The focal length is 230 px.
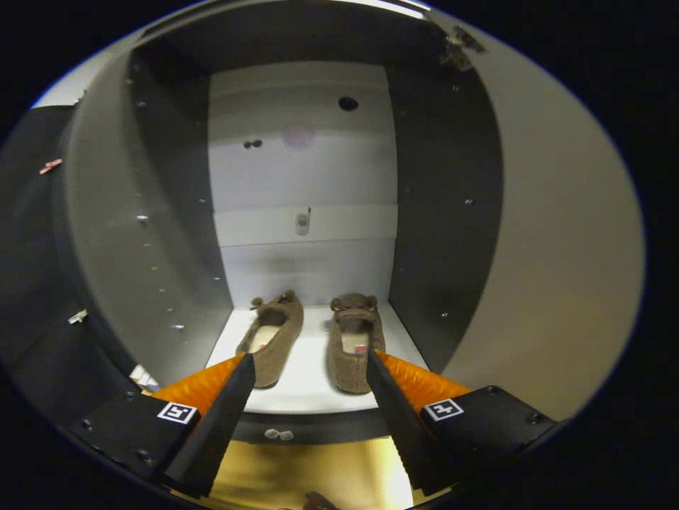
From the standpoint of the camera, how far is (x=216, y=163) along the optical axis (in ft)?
1.079

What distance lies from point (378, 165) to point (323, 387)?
0.393m

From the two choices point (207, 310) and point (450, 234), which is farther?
point (207, 310)

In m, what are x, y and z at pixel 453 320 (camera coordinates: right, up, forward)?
(0.138, -0.087, 0.245)

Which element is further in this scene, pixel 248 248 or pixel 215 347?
pixel 248 248

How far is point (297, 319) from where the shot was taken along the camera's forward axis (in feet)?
1.165

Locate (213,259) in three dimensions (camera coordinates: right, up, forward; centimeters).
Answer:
(-22.0, -0.8, 36.5)

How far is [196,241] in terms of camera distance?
0.306m

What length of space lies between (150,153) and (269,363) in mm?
323

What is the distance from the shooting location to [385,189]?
0.383 m

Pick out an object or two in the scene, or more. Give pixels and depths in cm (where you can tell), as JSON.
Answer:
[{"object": "cabinet", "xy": [306, 393], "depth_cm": 24.3}, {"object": "door", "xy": [560, 268]}]

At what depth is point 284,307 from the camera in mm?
354

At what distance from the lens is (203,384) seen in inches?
3.47

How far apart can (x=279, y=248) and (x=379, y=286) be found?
0.720 ft

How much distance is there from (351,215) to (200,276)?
10.84 inches

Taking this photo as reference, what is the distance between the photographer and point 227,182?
0.346 meters

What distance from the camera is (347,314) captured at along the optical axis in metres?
0.337

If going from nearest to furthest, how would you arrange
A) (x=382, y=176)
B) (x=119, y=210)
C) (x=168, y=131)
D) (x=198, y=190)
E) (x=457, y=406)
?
(x=457, y=406), (x=119, y=210), (x=168, y=131), (x=198, y=190), (x=382, y=176)
